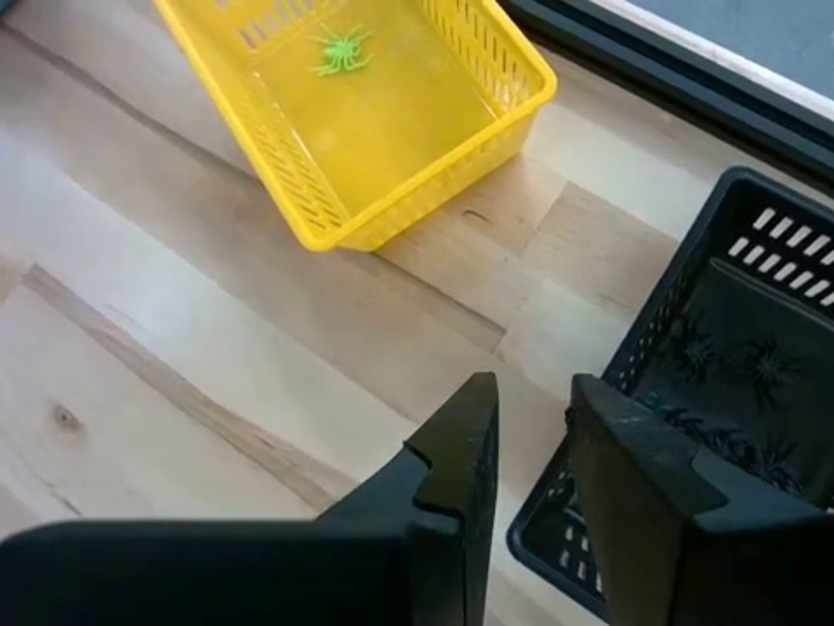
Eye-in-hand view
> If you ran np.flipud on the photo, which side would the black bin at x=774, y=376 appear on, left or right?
Right.
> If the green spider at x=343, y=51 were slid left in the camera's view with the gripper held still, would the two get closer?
No.
